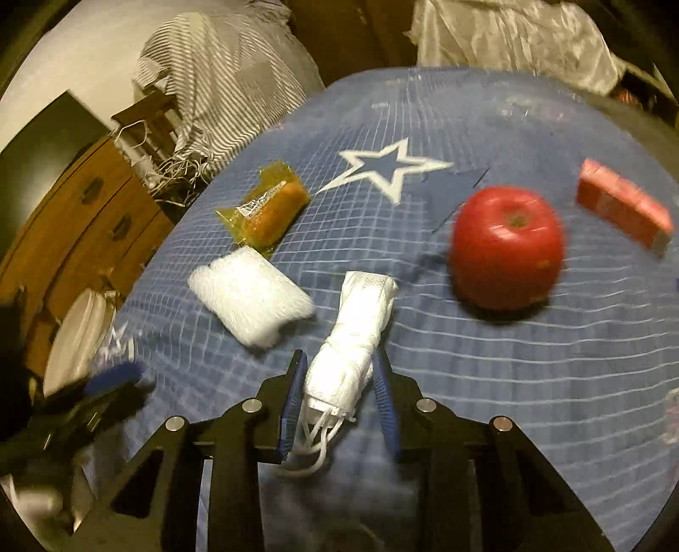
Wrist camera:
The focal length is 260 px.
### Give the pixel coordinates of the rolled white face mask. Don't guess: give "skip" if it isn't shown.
(356,336)

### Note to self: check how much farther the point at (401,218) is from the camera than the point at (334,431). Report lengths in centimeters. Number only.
10.8

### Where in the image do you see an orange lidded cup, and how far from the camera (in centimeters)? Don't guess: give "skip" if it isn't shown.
skip

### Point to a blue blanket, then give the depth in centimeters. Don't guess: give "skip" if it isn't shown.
(488,361), 12.7 cm

